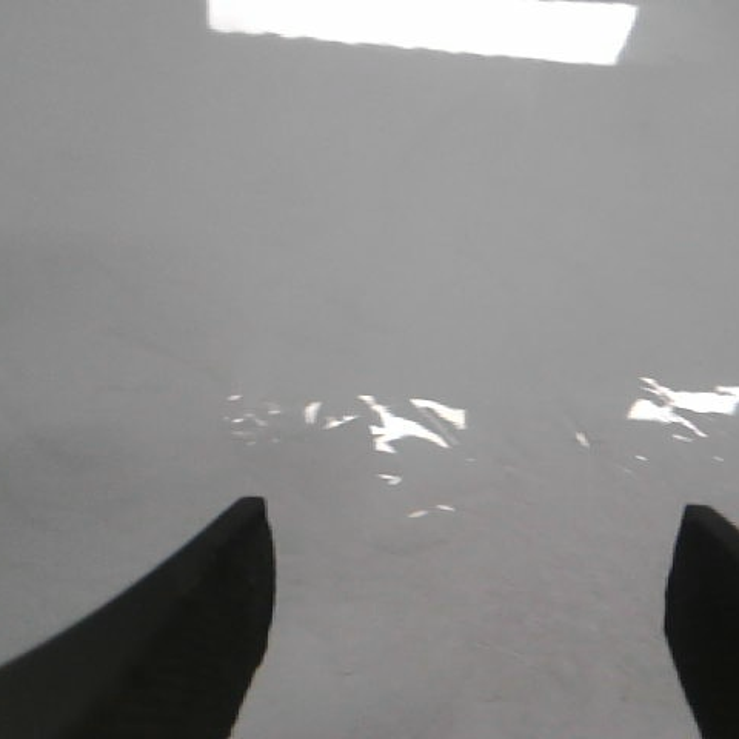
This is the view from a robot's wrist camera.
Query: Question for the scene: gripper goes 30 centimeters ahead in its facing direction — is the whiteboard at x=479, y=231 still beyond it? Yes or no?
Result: No
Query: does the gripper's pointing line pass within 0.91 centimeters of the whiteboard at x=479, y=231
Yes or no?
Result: No
